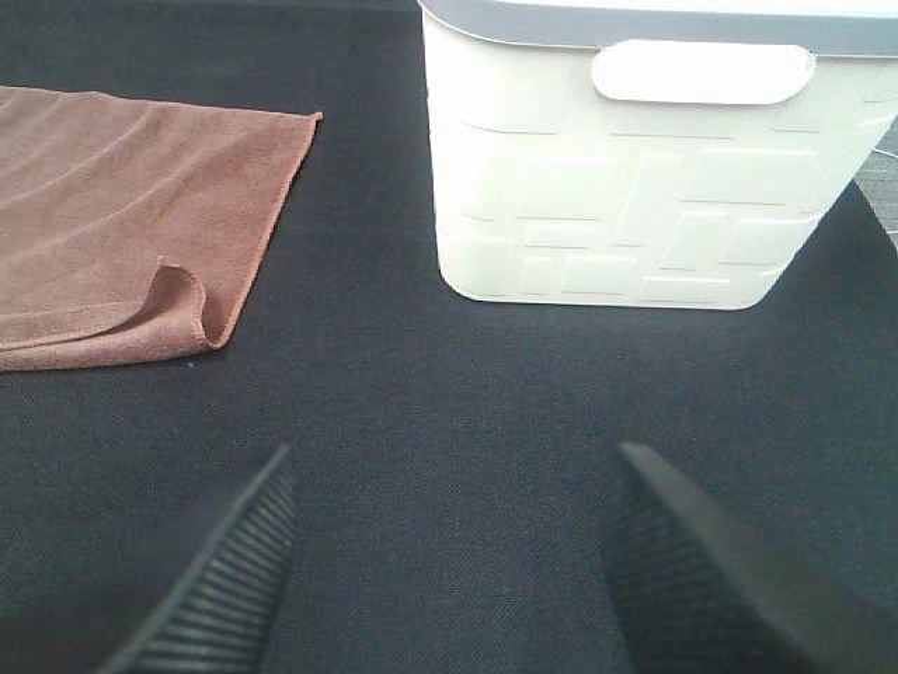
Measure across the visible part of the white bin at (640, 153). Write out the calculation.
Physical size ≈ 20.9 cm
Edges: (432, 154), (867, 154)
Size in pixels = 867 - 432 = 435 px
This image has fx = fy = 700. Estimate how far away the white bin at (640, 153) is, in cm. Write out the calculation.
Depth = focal length × physical size / size in pixels = 700 × 20.9 / 435 = 33.6 cm
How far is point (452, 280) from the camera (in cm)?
44.7
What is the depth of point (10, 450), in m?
0.38
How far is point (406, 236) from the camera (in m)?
0.49
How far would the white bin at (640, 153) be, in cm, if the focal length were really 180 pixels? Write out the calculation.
Depth = focal length × physical size / size in pixels = 180 × 20.9 / 435 = 8.6 cm
